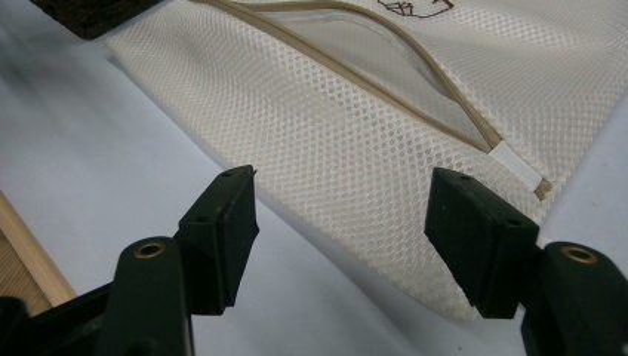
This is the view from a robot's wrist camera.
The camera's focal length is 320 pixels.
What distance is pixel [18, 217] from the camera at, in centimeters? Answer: 17.4 centimeters
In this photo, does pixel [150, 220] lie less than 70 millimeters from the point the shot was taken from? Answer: No
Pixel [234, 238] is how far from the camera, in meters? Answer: 0.078 meters
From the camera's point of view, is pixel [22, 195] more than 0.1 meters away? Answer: Yes
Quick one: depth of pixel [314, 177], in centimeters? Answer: 16.2 centimeters
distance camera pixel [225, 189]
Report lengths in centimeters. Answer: 8.4 centimeters
